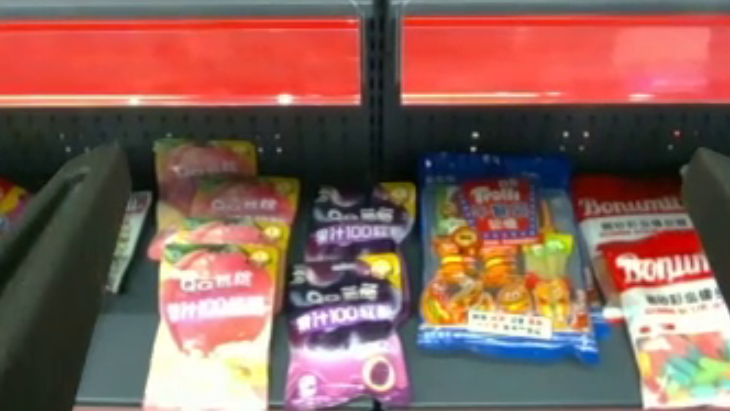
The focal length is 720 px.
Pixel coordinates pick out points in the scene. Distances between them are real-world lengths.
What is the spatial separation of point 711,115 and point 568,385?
34.3cm

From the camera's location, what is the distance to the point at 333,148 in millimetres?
803

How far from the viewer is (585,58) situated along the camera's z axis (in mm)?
335

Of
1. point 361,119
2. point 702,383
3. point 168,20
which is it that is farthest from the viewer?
point 361,119

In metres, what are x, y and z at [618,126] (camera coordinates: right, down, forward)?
(0.272, -0.084, 0.776)

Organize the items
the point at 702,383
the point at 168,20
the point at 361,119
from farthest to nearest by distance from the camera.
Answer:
1. the point at 361,119
2. the point at 702,383
3. the point at 168,20

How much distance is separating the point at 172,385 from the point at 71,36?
38.9 centimetres

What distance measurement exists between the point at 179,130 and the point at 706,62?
0.592 metres

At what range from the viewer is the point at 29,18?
1.108ft

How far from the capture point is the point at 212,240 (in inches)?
28.05

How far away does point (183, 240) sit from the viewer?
71.7 cm

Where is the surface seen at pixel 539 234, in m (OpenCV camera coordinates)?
(0.171, 0.029, 0.713)

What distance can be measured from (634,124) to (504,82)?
1.606 feet

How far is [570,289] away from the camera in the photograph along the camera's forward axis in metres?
0.675

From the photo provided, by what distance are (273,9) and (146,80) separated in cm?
7.1

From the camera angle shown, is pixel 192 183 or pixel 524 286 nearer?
pixel 524 286

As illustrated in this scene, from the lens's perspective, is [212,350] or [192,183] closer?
[212,350]

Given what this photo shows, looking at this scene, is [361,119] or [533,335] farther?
[361,119]

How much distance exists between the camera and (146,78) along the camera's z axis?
1.123ft

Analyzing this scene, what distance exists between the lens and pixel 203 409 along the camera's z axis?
63.0cm

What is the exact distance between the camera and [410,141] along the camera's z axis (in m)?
0.784

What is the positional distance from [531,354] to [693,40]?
0.382 meters

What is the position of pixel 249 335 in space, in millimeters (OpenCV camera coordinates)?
(-107, 120, 658)
